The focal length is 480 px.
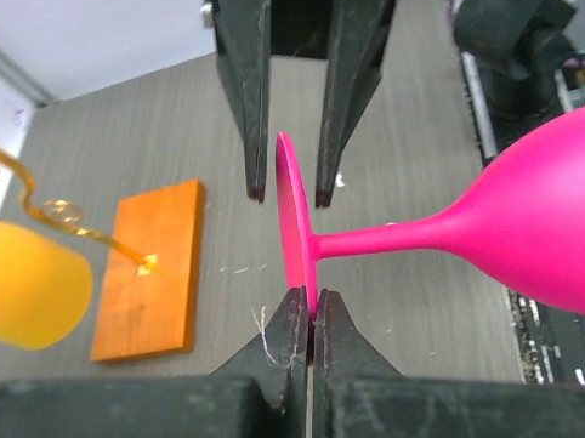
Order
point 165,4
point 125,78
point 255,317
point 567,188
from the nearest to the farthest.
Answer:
point 567,188
point 255,317
point 165,4
point 125,78

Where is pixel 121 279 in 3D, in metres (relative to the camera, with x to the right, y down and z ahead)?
(-0.198, 0.071, 0.558)

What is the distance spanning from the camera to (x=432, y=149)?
50.4cm

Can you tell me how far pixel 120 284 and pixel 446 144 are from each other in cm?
39.8

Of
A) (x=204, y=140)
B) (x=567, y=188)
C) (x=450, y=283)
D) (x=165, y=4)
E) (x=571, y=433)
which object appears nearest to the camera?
(x=571, y=433)

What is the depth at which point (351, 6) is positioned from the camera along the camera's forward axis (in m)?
0.16

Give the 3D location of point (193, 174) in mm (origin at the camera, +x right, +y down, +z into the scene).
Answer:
(-128, -58, 630)

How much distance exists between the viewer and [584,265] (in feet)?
0.45

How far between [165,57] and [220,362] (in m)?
0.56

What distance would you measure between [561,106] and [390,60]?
0.699ft

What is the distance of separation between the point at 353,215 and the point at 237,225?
0.461 feet

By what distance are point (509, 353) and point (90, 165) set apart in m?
0.62

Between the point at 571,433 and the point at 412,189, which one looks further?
the point at 412,189

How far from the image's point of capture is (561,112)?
0.46 meters

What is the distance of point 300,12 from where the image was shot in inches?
7.76

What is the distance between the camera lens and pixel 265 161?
170 mm

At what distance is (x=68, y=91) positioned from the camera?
35.56 inches

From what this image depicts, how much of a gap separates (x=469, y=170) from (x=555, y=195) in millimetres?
355

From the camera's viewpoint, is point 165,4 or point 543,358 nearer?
point 543,358

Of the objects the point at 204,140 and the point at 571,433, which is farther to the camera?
the point at 204,140

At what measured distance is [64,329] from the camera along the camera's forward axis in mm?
354

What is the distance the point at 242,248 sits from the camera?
21.24 inches

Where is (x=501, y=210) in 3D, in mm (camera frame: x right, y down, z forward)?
(67, -3, 148)
